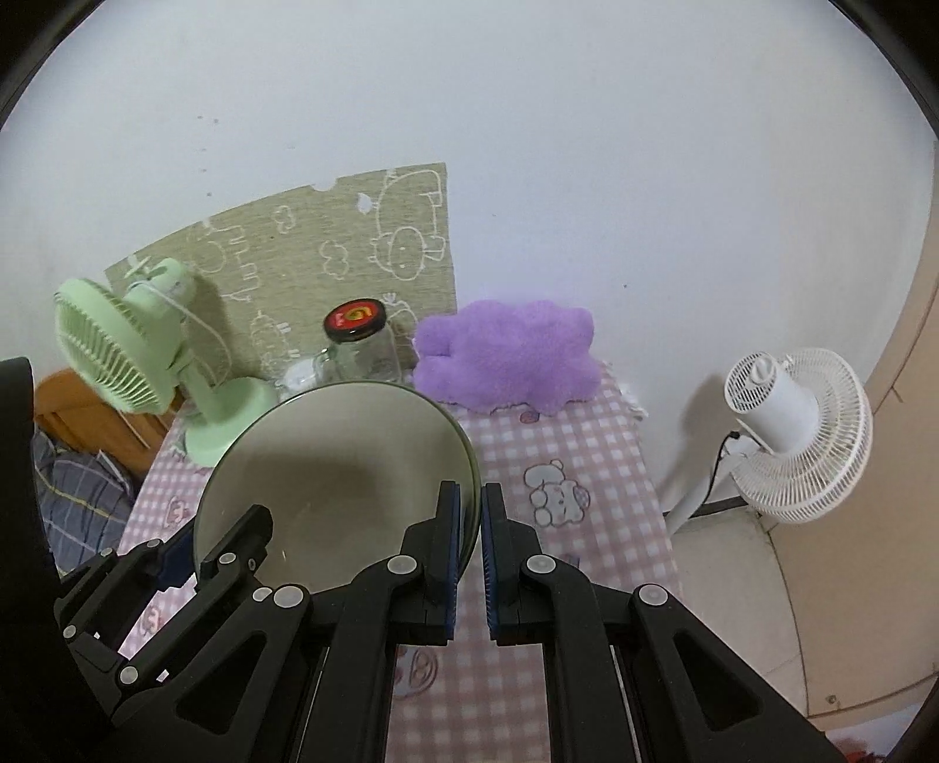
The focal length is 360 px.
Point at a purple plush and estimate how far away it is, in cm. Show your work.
Pixel: (490, 356)
Edge pixels: (419, 356), (592, 358)
Size in pixels = sqrt((592 - 419)^2 + (358 - 356)^2) = 173 px
True size: about 21.4 cm
Depth = focal length * true size / size in pixels = 360 * 21.4 / 173 = 44.5 cm
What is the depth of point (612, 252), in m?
0.405
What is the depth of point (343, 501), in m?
0.180
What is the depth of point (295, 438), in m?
0.168
